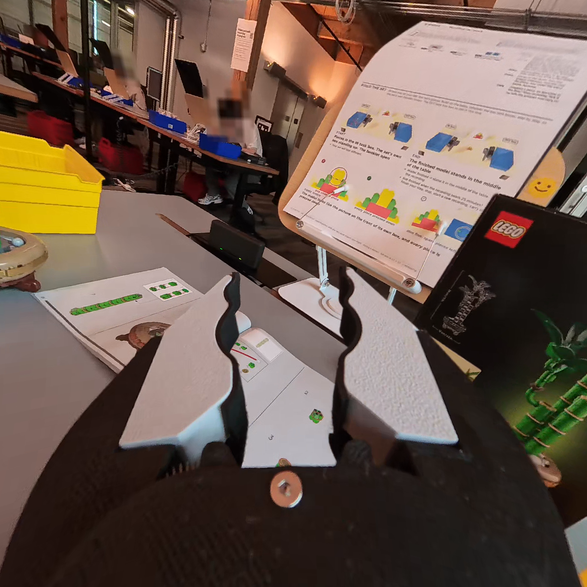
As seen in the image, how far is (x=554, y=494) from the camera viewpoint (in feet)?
0.760

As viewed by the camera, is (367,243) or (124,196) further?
(124,196)

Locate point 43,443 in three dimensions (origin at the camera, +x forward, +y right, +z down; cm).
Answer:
(19.8, -18.3, 11.0)

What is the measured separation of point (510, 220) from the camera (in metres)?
0.239

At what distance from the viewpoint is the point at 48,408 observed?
22.0 centimetres

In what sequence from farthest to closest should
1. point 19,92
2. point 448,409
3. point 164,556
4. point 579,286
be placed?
point 19,92
point 579,286
point 448,409
point 164,556

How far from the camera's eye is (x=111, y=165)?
3.303m

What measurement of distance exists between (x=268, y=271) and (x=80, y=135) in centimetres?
512.3

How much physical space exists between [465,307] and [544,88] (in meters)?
0.308

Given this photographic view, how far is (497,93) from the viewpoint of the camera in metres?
0.361

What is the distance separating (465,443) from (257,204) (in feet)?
15.125

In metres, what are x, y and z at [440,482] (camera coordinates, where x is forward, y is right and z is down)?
(0.054, 0.029, 0.037)

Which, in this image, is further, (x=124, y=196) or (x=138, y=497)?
(x=124, y=196)

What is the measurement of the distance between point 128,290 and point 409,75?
515mm

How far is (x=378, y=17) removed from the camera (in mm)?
4292

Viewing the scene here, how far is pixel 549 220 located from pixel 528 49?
33.0 centimetres

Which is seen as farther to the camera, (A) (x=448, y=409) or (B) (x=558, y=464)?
(B) (x=558, y=464)

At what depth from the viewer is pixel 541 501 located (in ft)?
0.169

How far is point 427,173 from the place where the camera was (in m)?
0.384

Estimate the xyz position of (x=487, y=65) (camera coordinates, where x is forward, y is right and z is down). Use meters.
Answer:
(0.381, 0.263, -0.309)

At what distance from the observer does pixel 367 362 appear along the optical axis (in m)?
0.081

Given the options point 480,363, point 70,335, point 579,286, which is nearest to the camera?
point 579,286

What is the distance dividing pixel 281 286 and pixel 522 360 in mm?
395
